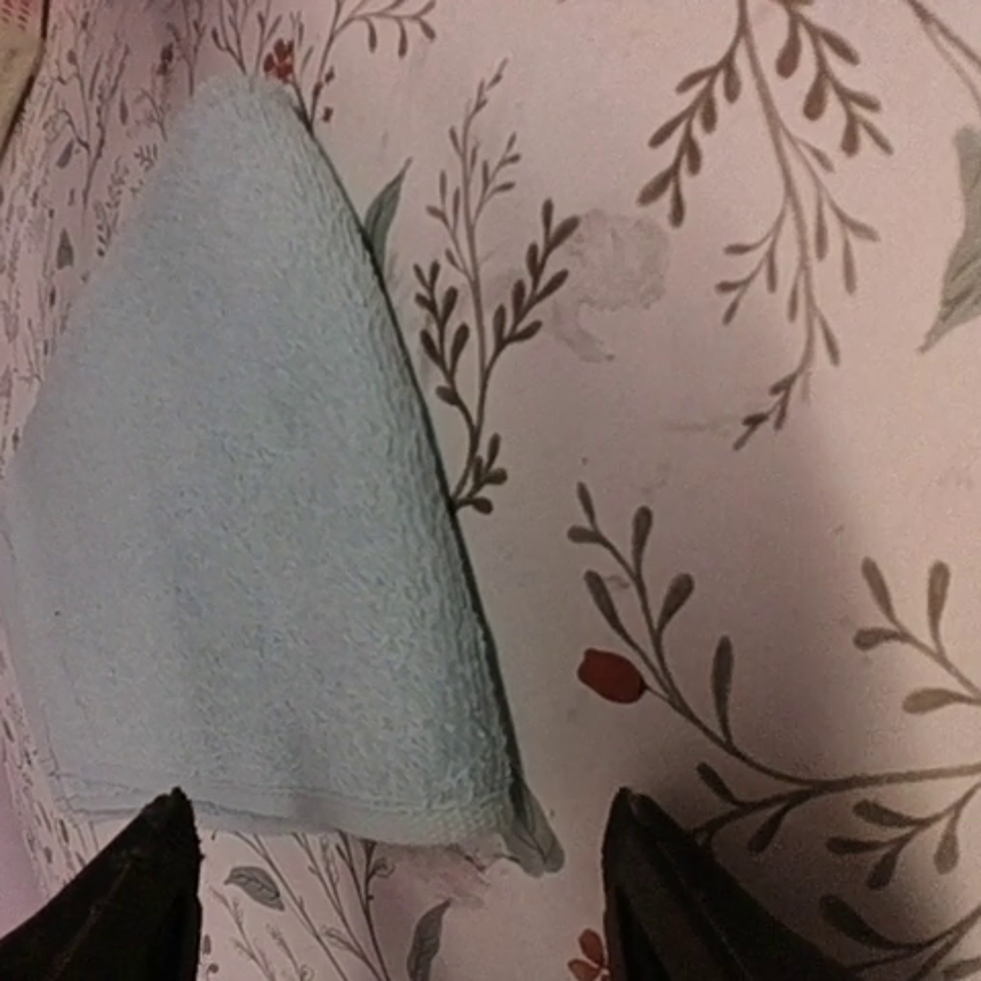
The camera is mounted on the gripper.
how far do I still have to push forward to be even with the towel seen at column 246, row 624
Approximately 5.7 cm.
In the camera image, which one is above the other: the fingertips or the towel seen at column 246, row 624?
The towel seen at column 246, row 624.
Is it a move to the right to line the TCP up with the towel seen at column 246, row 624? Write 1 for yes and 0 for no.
0
